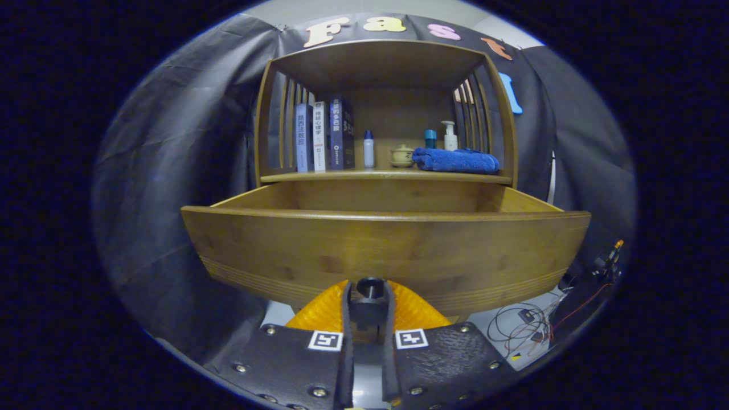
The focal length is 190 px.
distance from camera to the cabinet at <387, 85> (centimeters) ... 53.9
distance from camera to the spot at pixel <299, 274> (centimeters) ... 15.5
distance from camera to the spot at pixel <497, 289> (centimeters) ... 14.1
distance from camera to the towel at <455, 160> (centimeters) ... 34.4
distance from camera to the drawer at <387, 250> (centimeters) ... 13.5
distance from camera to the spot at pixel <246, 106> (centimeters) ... 59.2
